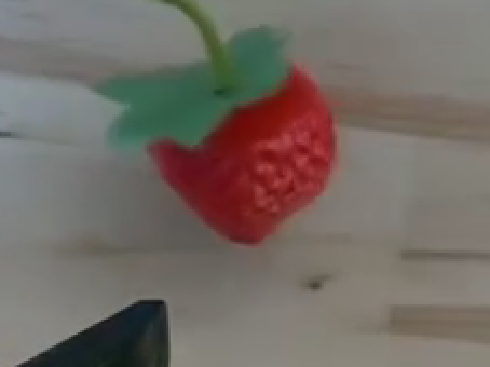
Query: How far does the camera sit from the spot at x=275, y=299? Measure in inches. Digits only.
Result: 6.0
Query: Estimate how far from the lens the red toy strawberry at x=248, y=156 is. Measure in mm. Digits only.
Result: 121
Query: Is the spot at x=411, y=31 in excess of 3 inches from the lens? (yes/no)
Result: yes
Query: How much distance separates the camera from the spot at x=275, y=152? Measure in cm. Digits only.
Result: 12.1
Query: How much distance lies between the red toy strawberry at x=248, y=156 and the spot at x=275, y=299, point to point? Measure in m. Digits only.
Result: 0.043
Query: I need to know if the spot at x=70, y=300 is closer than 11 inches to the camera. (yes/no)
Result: yes
